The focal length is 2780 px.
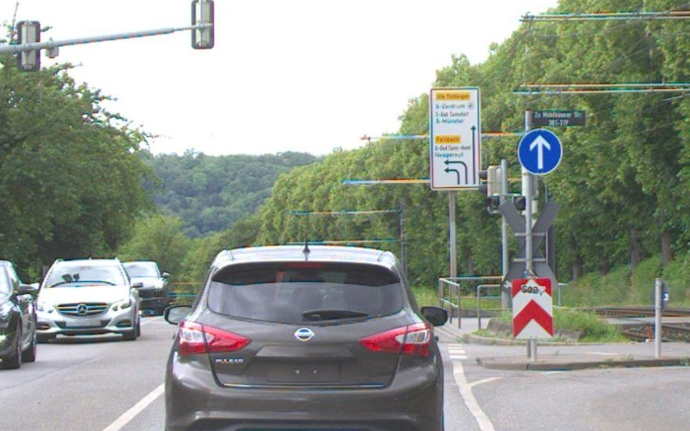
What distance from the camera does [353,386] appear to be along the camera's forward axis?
16643mm

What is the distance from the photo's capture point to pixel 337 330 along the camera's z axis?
16624mm

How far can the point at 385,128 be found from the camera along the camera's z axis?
68.5 metres

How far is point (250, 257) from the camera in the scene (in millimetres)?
17626

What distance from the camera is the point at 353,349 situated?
16.5 m

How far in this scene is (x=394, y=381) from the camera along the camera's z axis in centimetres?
1659
